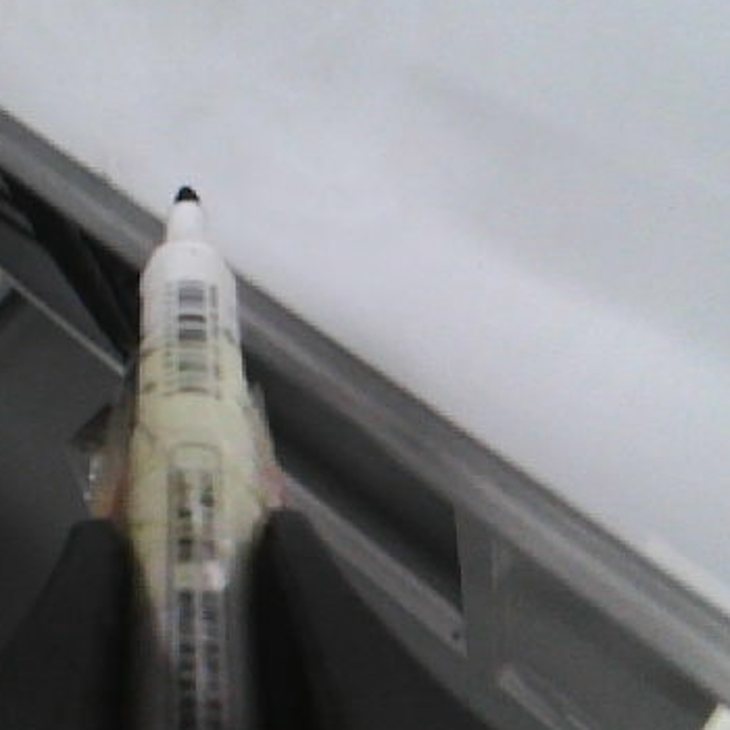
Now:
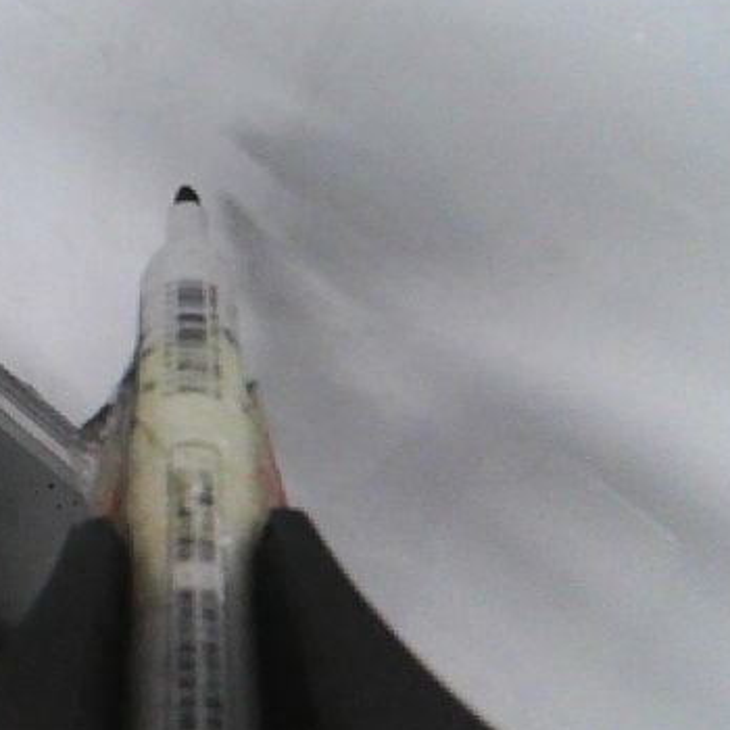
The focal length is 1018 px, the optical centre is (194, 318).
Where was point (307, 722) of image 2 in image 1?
on the gripper
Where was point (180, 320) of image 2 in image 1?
moved
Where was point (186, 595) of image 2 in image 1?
moved
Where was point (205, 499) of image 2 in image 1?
moved
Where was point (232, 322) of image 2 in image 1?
moved
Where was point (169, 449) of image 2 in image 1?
moved
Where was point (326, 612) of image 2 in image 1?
on the gripper
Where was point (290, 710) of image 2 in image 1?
on the gripper
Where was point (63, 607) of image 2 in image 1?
on the gripper
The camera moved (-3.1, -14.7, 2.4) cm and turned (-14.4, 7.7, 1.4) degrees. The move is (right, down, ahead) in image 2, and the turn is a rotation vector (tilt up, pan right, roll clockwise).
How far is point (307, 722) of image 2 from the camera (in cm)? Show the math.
Match in image 1: it moves with the camera, so can't triangulate
Depth: about 8.0 cm
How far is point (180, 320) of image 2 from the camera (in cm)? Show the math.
Match in image 1: it moved, so can't triangulate
Depth: about 13.7 cm
